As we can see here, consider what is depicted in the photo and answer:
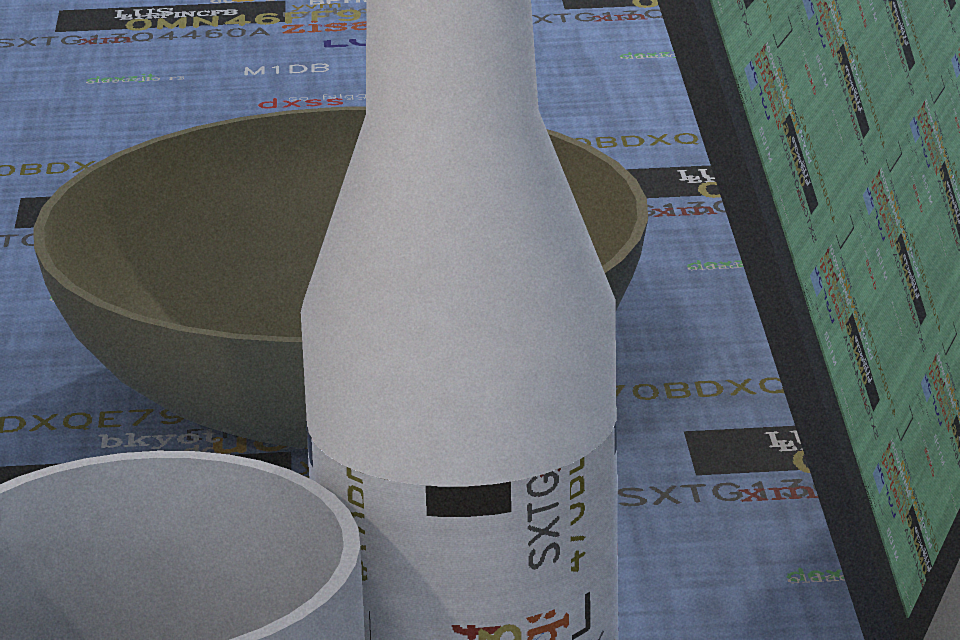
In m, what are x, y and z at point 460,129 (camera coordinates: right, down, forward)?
(-0.004, -0.034, 0.535)

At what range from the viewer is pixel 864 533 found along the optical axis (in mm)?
671

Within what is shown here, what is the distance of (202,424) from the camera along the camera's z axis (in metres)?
0.801

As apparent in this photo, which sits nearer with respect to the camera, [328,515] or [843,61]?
[328,515]

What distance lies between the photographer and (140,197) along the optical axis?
34.74 inches

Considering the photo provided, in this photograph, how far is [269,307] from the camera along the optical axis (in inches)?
35.01

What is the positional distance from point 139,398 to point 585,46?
325 millimetres

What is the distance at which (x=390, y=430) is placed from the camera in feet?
1.795

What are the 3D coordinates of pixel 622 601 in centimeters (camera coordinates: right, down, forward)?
(3.5, 7.0, 73.8)

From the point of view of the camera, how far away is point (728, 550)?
760 millimetres

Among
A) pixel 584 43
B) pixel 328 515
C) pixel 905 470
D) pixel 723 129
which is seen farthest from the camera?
pixel 584 43

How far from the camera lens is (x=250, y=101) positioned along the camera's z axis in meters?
1.072

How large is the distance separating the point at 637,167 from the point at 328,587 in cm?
49.5

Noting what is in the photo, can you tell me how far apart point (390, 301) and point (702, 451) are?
0.932 feet

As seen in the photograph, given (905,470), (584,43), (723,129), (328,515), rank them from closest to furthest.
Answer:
(328,515) → (723,129) → (905,470) → (584,43)

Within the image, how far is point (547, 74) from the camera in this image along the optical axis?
3.578 feet

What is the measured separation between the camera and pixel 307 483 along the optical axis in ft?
1.843

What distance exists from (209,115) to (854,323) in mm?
421

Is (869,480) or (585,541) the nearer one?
(585,541)

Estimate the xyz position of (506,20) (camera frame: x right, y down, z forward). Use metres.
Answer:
(0.005, -0.054, 0.532)

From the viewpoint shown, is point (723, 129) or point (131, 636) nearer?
point (131, 636)

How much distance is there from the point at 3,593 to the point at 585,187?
34.0 centimetres
